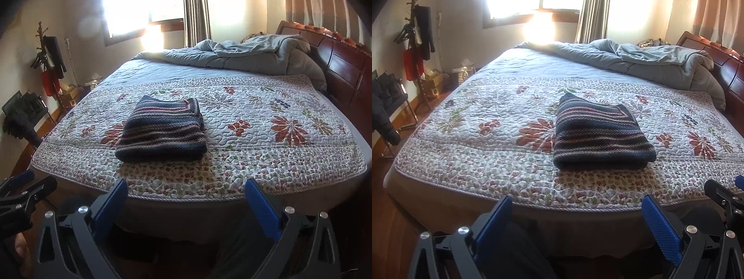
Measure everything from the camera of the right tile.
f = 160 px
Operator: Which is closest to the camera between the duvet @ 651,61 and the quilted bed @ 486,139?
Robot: The quilted bed
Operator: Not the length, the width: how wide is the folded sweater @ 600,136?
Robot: Roughly 24.1 cm
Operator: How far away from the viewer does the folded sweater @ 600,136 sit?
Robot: Roughly 39.1 cm
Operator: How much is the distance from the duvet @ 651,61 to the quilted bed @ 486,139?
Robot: Roughly 114.6 cm
